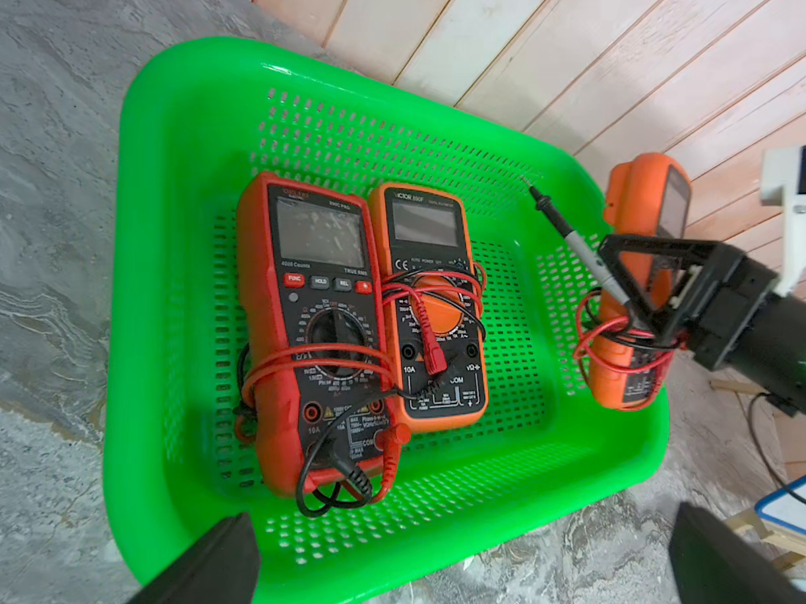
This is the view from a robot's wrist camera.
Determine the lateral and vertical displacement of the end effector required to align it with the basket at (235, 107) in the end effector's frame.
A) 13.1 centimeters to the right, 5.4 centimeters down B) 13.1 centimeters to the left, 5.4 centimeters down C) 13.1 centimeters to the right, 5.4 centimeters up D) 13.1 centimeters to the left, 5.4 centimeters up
D)
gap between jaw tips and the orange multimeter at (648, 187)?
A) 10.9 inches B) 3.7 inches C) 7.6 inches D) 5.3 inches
A)
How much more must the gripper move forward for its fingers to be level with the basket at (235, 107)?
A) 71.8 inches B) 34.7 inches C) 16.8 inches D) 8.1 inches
D)
